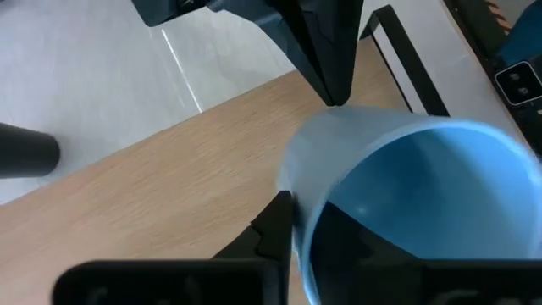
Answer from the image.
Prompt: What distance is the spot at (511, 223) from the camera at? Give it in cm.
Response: roughly 9.9 cm

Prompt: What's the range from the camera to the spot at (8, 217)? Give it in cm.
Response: roughly 21.0 cm

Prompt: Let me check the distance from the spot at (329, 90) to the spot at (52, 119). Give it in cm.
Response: roughly 40.2 cm

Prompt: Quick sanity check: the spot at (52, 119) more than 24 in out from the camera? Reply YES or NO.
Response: NO

